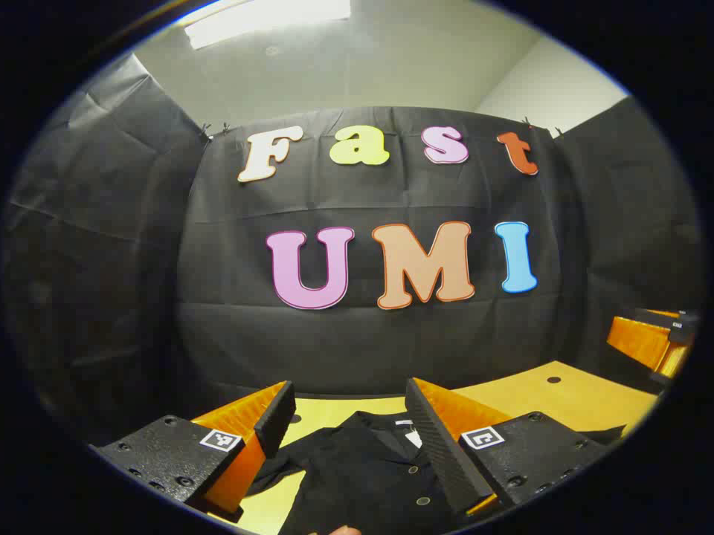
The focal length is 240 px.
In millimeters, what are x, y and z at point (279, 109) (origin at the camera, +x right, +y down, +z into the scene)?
(-568, -1351, 1315)

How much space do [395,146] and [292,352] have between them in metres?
0.904

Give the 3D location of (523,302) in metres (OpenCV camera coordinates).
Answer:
(0.554, 0.128, 0.634)

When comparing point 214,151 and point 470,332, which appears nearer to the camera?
point 470,332

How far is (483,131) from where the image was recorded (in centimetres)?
75.9

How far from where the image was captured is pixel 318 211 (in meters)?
0.759

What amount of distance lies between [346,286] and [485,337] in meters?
0.495

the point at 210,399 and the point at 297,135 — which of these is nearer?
the point at 210,399

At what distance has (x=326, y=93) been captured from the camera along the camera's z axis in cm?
131.5

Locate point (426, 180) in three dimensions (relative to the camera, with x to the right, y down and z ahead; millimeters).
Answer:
(242, -340, 740)

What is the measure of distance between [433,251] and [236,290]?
2.193 feet

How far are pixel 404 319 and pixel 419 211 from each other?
0.389 m

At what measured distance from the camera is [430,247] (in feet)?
2.299

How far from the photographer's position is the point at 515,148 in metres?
0.729

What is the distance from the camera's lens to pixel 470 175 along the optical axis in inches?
28.63

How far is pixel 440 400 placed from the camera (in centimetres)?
10.7

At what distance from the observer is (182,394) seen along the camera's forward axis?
1.963 feet

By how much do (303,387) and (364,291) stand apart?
41.2 cm

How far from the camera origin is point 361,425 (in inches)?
16.94

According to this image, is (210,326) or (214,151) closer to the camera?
(210,326)

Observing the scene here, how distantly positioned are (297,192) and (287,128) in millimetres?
425
